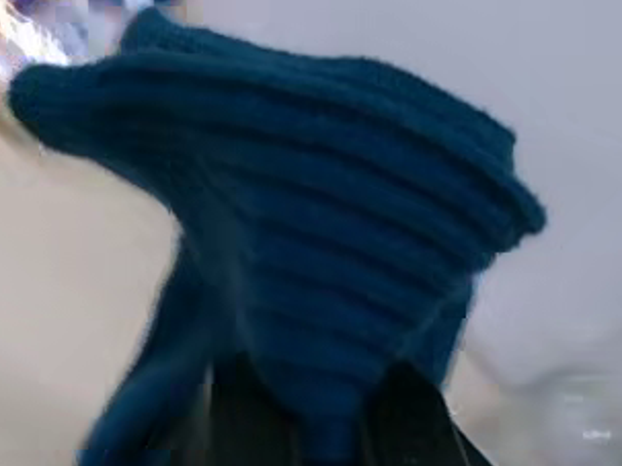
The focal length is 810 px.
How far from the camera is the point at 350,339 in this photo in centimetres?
7.0

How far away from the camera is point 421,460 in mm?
66

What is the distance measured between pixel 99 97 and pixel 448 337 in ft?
0.142

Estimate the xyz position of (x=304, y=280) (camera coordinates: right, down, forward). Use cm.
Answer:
(-0.1, 0.4, 6.9)

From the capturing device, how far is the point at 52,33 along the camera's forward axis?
0.423m

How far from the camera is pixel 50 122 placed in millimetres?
86

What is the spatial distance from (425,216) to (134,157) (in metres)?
0.031

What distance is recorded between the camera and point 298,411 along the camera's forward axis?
7.0cm

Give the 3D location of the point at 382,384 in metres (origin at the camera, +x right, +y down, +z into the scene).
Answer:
(0.006, 0.014, 0.073)

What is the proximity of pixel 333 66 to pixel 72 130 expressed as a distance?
0.031m

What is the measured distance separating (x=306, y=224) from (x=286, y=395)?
1.5 cm

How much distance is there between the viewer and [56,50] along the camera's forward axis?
16.54 inches

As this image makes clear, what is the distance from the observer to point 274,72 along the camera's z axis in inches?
2.71

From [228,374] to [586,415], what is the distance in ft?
1.445

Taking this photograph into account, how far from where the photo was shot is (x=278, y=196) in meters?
0.069

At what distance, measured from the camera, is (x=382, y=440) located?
67mm

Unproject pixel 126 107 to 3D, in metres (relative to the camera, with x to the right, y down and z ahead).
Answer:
(-0.018, -0.012, 0.077)
